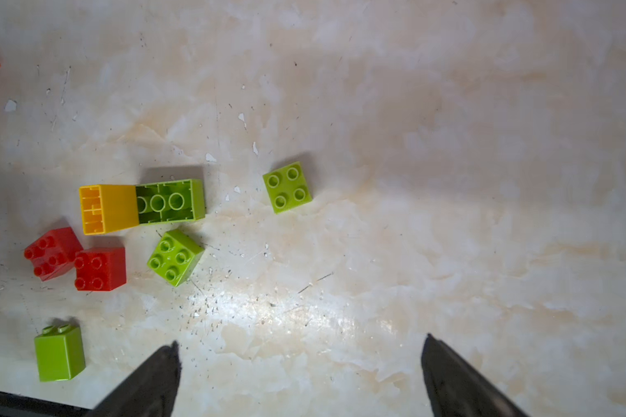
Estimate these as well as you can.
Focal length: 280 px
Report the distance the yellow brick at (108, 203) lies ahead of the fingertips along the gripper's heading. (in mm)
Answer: 110
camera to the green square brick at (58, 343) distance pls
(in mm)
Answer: 248
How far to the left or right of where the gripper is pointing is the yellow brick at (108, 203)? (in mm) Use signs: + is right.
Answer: -137
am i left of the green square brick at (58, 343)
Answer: no
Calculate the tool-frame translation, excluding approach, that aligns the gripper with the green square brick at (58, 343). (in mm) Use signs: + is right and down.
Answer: -218, 129
